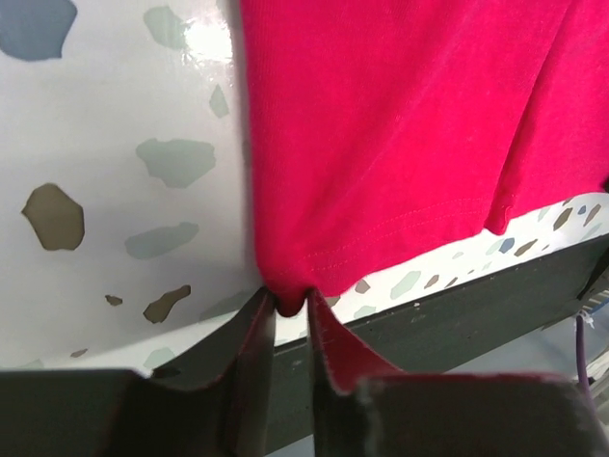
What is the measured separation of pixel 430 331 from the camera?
246 mm

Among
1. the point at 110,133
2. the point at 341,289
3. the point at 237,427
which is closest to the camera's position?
the point at 237,427

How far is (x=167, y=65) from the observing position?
84mm

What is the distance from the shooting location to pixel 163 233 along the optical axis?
4.36 inches

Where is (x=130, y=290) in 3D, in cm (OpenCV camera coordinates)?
(-5.5, 2.0, 11.8)

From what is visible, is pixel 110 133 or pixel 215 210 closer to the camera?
pixel 110 133

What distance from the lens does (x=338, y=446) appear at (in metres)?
0.047

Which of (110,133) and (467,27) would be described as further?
(467,27)

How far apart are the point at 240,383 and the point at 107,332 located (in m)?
0.078

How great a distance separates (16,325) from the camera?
10.8 cm

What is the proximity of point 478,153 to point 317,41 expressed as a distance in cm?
8.2

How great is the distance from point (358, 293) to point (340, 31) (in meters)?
0.122

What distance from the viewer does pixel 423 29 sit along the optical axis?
0.101 meters

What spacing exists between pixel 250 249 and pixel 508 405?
0.347 ft

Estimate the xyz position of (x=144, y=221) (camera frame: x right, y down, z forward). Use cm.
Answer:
(-4.5, -0.2, 10.5)

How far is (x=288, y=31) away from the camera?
8.7 cm

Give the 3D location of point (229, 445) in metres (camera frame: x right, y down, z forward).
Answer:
(-0.012, 0.036, 0.061)

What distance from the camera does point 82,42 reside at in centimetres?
7.5

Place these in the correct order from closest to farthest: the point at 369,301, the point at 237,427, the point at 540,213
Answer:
the point at 237,427, the point at 369,301, the point at 540,213

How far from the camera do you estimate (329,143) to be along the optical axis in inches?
4.37

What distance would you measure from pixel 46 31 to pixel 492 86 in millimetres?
125

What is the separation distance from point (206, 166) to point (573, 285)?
0.364 metres

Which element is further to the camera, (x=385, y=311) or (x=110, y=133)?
(x=385, y=311)
